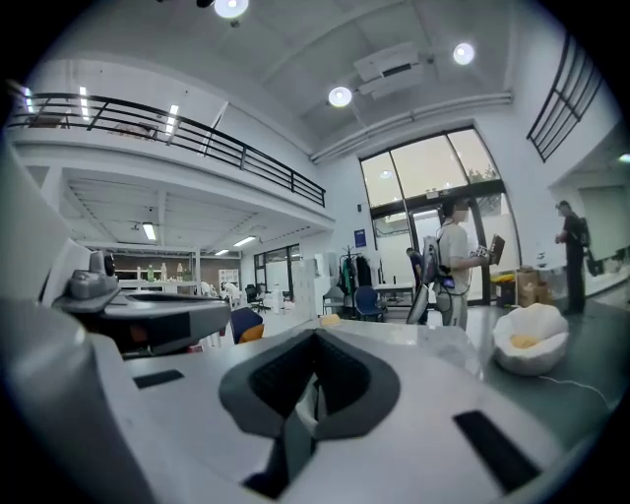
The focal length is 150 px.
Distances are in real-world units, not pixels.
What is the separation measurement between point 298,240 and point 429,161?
4.53 meters

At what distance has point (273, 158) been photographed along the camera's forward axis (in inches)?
113.07

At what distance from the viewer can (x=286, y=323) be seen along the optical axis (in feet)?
12.11

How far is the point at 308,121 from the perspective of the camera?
353.9 cm

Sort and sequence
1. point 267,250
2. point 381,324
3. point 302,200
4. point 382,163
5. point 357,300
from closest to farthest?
point 381,324 < point 357,300 < point 302,200 < point 382,163 < point 267,250

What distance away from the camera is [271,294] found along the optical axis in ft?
17.39

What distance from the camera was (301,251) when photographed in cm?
480.4

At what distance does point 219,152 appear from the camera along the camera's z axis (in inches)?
78.86

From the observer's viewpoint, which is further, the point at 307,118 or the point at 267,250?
the point at 267,250

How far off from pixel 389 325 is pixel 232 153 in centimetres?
344.7

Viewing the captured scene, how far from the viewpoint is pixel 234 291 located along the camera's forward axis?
5.00m

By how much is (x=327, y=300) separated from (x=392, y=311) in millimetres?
1627

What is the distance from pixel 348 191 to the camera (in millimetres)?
3964

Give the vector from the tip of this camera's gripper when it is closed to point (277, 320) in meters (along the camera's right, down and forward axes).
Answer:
(-1.129, 1.825, 3.827)

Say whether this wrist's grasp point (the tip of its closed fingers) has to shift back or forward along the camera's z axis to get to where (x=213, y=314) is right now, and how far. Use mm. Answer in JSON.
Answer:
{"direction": "back", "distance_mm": 19}

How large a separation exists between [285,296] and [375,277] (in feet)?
10.80

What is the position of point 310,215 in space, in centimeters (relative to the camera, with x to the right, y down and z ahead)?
(-15.4, -92.9, 342.8)

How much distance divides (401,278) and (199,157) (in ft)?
14.99

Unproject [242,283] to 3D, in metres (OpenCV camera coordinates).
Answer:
(-3.167, 1.262, 5.860)

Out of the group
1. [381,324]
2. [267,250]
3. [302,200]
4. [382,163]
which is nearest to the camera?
[381,324]

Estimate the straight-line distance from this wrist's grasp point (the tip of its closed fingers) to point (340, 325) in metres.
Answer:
1.17

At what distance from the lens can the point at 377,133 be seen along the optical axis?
3.27 metres

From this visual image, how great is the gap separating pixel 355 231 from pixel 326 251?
1.02 meters

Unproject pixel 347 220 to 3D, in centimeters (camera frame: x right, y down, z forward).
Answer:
(84.3, -91.3, 394.4)

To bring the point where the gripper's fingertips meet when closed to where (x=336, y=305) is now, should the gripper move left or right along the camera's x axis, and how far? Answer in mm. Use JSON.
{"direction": "right", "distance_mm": 462}

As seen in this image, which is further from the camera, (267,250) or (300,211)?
(267,250)

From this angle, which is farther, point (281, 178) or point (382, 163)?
point (382, 163)
